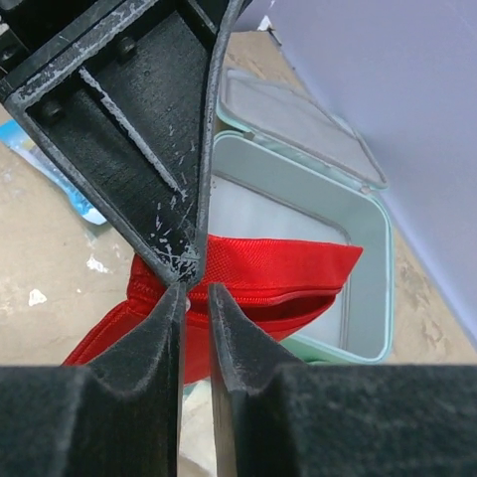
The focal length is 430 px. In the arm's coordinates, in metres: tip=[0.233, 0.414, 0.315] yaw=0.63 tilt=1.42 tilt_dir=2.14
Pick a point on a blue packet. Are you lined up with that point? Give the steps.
Blue packet: pixel (12, 139)
Spot straight below the gripper: (83, 412)
Error right in the picture ~ -0.119 m
Error up in the picture ~ 0.285 m
Picture right, in the arm's axes = (cos(yaw), sin(yaw)) = (cos(0.63), sin(0.63)) = (0.808, 0.589)
Picture up, in the arm's axes = (-sin(yaw), cos(yaw)) = (-0.589, 0.808)
Move = error right * picture right + error up * picture up = -0.119 * (0.808, 0.589) + 0.285 * (-0.589, 0.808) = (-0.264, 0.160) m
New position = tip + move = (0.233, 0.414) + (-0.264, 0.160) = (-0.031, 0.574) m
Distance to move = sqrt((-0.264)**2 + 0.160**2) = 0.309 m
Lined up (within 0.02 m)? 0.309 >= 0.02, so no
